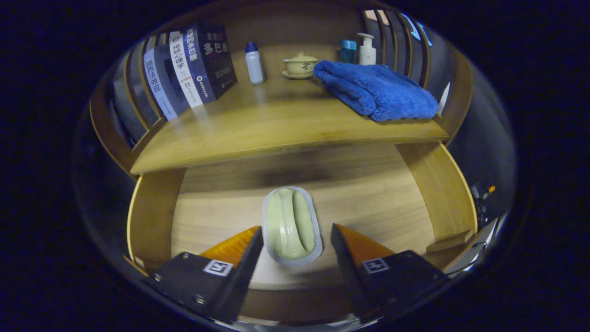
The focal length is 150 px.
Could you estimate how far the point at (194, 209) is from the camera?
~9.2in.
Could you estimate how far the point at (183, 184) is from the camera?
~10.5in.
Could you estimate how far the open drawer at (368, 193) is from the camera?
~9.5in.
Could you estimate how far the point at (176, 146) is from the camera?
~6.2in.
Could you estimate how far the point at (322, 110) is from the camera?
~7.4in.
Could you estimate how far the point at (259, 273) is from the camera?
~6.5in.
